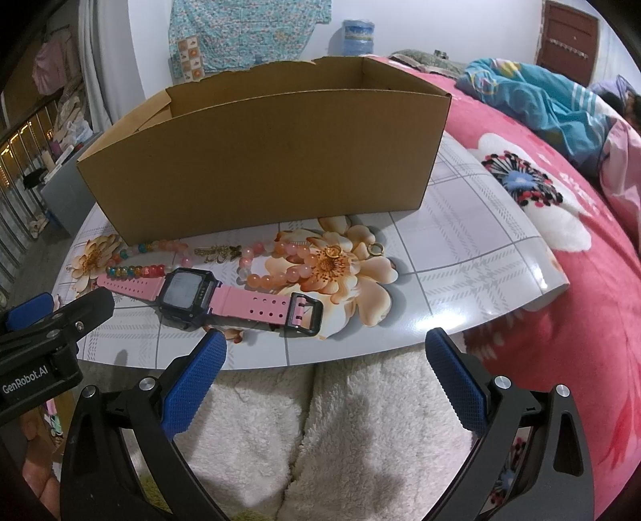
[request] What's the depth to pixel (467, 447)? Report lengths in m.
[reply] Depth: 0.11 m.
[request] distance from camera to pixel (417, 119)? Report lengths in m.
[reply] Close to 0.14 m.
[request] How far away does pixel (199, 282) sit from the point where this was shot? Report lengths in m.
[reply] The depth is 0.16 m.
[request] Pixel (146, 297) is how far from the camera? Report lengths in m.
[reply] 0.16 m, roughly.
